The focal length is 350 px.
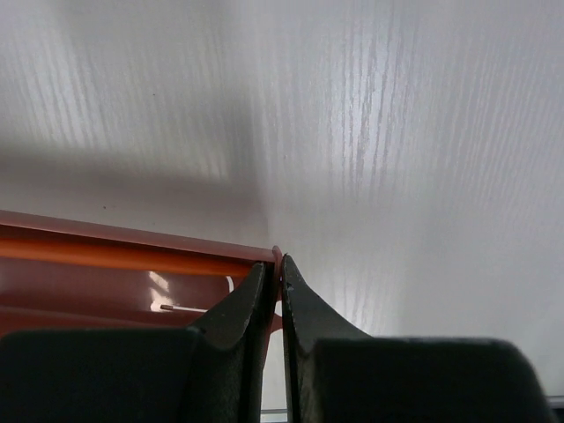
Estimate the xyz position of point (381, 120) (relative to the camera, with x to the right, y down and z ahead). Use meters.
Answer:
(0.045, -0.043, 0.156)

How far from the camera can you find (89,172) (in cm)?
16.4

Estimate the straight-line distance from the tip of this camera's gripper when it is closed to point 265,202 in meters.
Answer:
0.035

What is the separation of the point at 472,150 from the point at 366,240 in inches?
2.62

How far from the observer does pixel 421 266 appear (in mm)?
189

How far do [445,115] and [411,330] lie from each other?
128 millimetres

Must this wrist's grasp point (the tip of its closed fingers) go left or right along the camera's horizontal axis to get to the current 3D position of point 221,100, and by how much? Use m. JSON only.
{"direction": "left", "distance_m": 0.023}

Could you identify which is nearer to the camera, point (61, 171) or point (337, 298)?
point (61, 171)

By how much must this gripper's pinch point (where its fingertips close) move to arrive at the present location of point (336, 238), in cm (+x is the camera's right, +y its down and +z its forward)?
(3.2, -0.8, 3.2)

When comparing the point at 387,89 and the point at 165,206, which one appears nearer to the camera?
the point at 387,89

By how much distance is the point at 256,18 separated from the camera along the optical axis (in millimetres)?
138

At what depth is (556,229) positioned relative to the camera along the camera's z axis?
18.0cm

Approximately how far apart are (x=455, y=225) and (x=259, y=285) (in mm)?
122

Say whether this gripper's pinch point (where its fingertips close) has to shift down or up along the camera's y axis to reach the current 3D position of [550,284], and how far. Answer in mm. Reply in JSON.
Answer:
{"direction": "down", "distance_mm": 20}

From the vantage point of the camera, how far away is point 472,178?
0.168 metres

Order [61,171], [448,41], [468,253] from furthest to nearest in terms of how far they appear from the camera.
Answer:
[468,253] → [61,171] → [448,41]

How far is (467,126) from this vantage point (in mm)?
157

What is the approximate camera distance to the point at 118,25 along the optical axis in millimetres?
138

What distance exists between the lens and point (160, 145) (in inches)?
6.25

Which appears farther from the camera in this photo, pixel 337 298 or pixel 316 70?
pixel 337 298

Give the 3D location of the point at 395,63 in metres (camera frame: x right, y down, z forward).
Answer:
(0.048, -0.064, 0.146)

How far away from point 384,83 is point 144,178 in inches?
4.66

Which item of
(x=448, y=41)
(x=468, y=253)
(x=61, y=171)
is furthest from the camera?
(x=468, y=253)

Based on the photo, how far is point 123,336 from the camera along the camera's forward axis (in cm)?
3.4

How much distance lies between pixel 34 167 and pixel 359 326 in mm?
192

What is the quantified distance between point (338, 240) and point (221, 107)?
8.8 centimetres

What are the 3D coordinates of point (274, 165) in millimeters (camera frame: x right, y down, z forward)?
(-3, -23, 164)
